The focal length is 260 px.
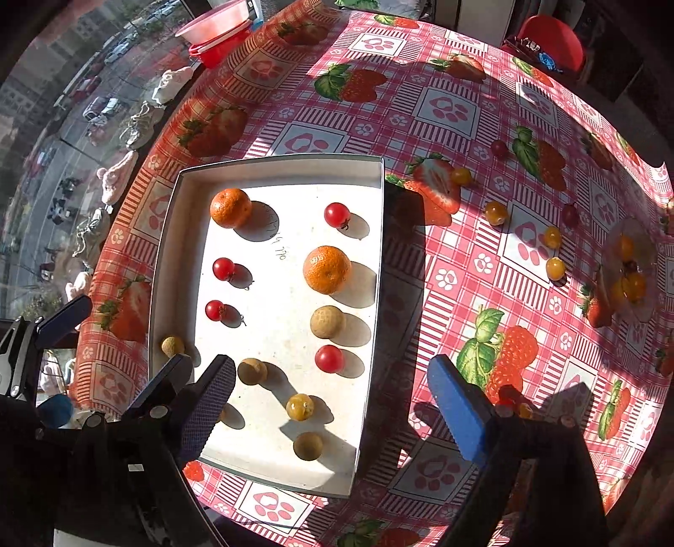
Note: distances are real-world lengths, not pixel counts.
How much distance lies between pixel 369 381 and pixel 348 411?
0.052m

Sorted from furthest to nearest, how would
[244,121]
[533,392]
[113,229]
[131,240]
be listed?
[244,121]
[131,240]
[113,229]
[533,392]

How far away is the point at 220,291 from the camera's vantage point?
0.234 metres

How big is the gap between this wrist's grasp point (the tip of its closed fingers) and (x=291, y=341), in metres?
0.097

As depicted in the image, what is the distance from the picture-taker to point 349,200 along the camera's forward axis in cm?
22.6

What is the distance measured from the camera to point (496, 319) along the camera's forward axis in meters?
0.198

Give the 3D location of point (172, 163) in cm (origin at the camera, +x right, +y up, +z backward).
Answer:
(-18.8, 14.8, -24.2)

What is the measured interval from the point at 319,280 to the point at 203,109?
0.886 ft

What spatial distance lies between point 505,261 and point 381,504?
26.8 centimetres

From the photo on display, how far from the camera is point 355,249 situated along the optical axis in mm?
221

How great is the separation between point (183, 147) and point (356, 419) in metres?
0.351

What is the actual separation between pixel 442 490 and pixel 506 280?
21.7 centimetres

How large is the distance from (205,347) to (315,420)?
12.7 cm

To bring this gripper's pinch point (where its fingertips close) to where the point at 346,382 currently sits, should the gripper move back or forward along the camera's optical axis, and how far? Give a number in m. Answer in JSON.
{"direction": "forward", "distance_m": 0.080}

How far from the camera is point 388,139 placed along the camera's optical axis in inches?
9.21

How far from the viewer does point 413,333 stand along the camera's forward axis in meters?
0.209

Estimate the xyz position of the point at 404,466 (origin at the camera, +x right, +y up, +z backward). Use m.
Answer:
(0.069, -0.168, -0.193)

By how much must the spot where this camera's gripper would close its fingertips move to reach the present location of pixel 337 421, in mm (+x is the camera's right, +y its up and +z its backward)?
(5, -81, -77)

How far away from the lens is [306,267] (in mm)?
196

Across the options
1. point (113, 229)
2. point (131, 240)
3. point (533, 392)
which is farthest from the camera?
point (131, 240)

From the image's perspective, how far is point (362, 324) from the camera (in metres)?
0.213

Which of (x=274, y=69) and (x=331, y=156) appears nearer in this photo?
(x=331, y=156)

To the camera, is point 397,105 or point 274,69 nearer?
point 397,105

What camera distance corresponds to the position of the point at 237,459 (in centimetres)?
20.6

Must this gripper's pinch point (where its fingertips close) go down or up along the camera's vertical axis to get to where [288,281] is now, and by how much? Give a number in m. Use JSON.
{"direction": "up", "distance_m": 0.042}

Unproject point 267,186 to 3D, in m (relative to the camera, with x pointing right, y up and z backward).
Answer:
(-0.063, 0.100, -0.239)

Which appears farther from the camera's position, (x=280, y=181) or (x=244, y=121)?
(x=244, y=121)
